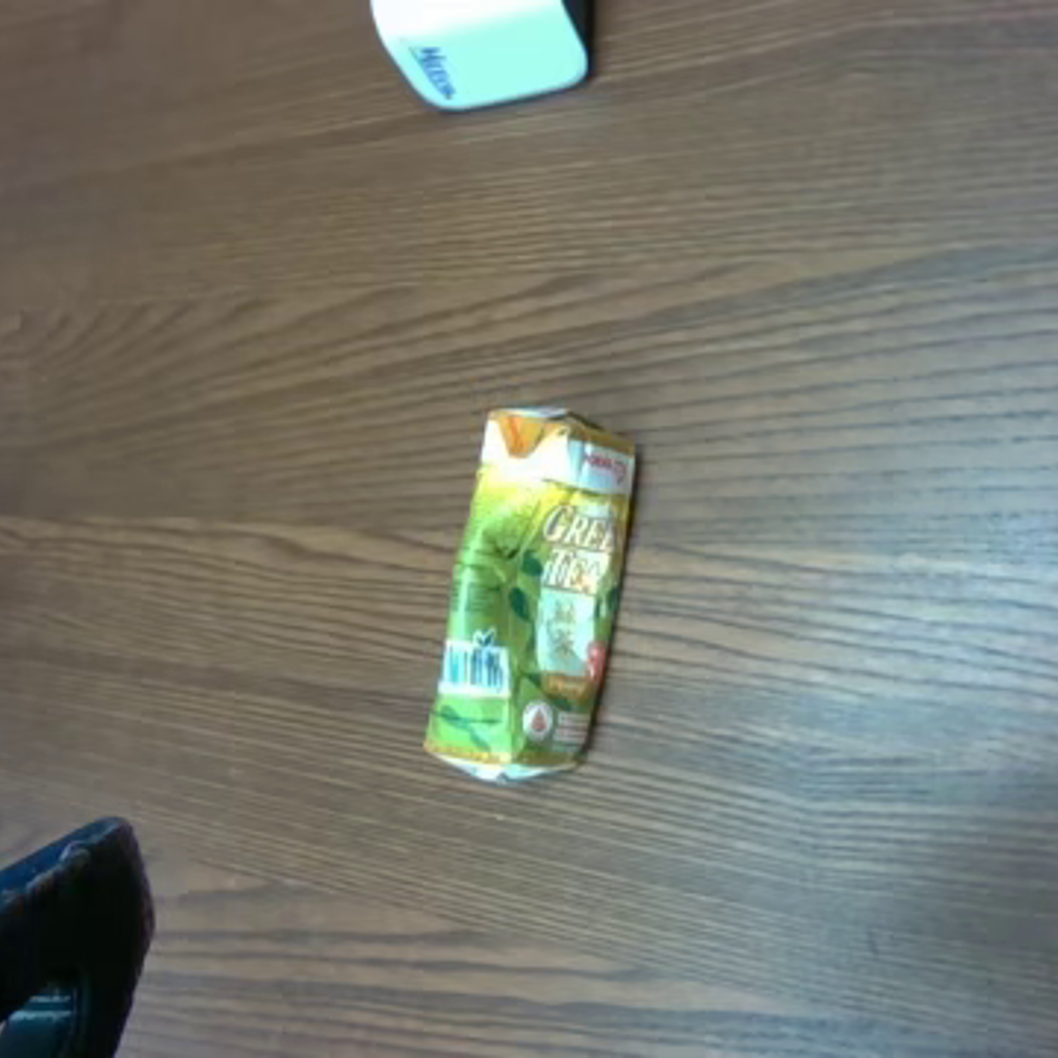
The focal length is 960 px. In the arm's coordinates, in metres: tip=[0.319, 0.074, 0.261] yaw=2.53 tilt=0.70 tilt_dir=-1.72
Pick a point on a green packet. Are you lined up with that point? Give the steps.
Green packet: at (548, 518)
Where the gripper would land if lowered straight down: (873, 754)
Offset right in the picture ≈ -0.109 m
Offset up in the picture ≈ 0.085 m
Picture right, in the arm's axes = (cos(yaw), sin(yaw)) = (cos(2.53), sin(2.53)) = (-0.819, 0.574)
Picture up, in the arm's axes = (-sin(yaw), cos(yaw)) = (-0.574, -0.819)
Move = offset right · picture right + offset up · picture up = -0.109 · (-0.819, 0.574) + 0.085 · (-0.574, -0.819) = (0.040, -0.132) m
Target = tip + move = (0.319, 0.074) + (0.040, -0.132) = (0.359, -0.058) m
Distance to move = √(0.040² + (-0.132)²) = 0.138 m
Lined up (within 0.02 m)? 0.138 ≥ 0.02, so no
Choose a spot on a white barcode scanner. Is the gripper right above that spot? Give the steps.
White barcode scanner: at (483, 54)
Where the gripper would land if lowered straight down: (873, 754)
Offset right in the picture ≈ -0.153 m
Offset up in the picture ≈ 0.304 m
Picture right, in the arm's axes = (cos(yaw), sin(yaw)) = (cos(2.53), sin(2.53)) = (-0.819, 0.574)
Picture up, in the arm's axes = (-sin(yaw), cos(yaw)) = (-0.574, -0.819)
Move = offset right · picture right + offset up · picture up = -0.153 · (-0.819, 0.574) + 0.304 · (-0.574, -0.819) = (-0.049, -0.337) m
Target = tip + move = (0.319, 0.074) + (-0.049, -0.337) = (0.270, -0.263) m
Distance to move = √((-0.049)² + (-0.337)²) = 0.341 m
Lined up (within 0.02 m)? 0.341 ≥ 0.02, so no
